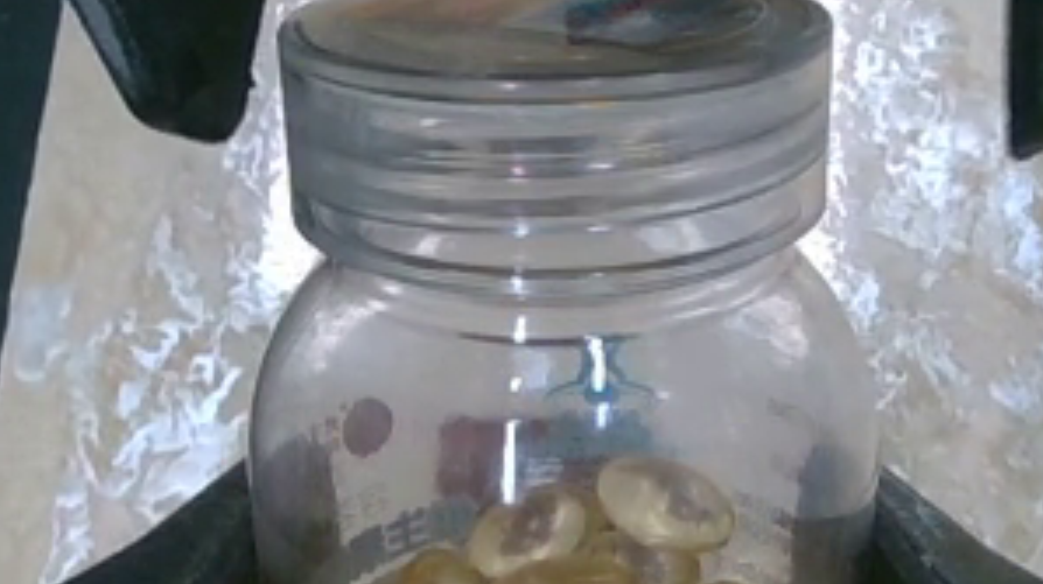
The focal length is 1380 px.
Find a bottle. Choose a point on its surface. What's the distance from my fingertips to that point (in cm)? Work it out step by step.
Where the fingertips would meet: at (571, 470), depth ~ 14.9 cm
Bottle: at (568, 396), depth ~ 9.4 cm
Ahead = object depth - fingertip depth = 9.4 - 14.9 = -5.5 cm
Right of the fingertips ~ 0.0 cm
Down from the fingertips ~ -1.2 cm
Total distance = sqrt(ahead**2 + right**2 + down**2) = sqrt((-5.5)**2 + 0.0**2 + (-1.2)**2) = 5.6 cm
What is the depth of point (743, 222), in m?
0.092
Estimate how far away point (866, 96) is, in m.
0.294
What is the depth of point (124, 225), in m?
0.287
